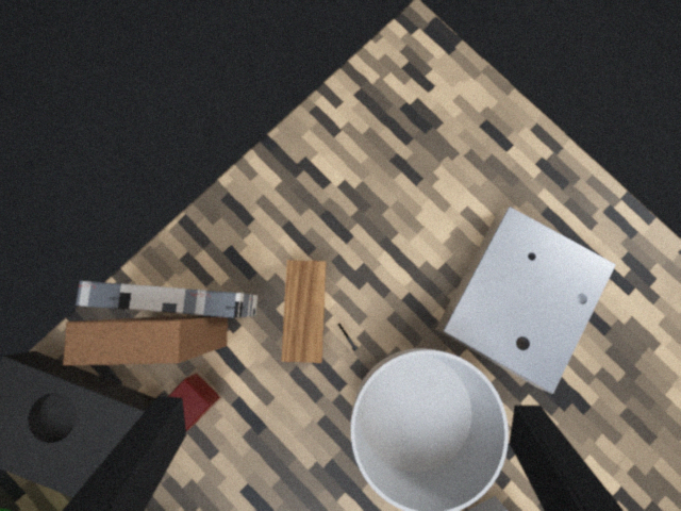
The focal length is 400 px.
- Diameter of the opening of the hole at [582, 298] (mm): 8
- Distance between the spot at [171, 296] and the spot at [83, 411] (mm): 109
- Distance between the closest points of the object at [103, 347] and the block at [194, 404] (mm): 20
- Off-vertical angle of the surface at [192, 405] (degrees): 90
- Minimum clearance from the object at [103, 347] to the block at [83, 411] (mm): 33
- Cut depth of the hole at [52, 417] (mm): 11
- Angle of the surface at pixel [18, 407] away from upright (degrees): 90
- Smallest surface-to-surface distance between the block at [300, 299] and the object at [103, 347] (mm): 45
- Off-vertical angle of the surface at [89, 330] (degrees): 90
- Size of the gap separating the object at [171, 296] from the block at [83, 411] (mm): 56
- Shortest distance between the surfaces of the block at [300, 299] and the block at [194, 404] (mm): 56
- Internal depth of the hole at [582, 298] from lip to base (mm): 3
